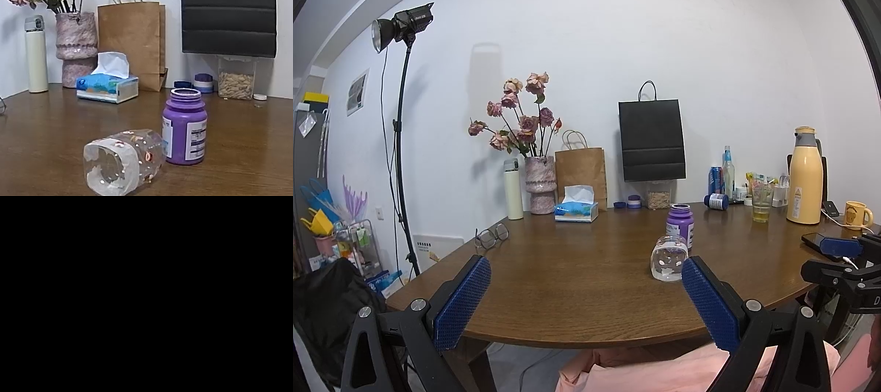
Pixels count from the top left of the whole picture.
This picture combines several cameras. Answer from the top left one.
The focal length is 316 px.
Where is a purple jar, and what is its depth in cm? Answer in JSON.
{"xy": [185, 127], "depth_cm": 42.2}
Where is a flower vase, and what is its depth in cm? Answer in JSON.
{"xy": [76, 48], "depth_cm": 94.1}
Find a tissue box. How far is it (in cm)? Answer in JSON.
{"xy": [108, 88], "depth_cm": 78.4}
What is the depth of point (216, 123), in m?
0.623
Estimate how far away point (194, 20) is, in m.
0.786
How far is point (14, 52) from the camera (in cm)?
117.3
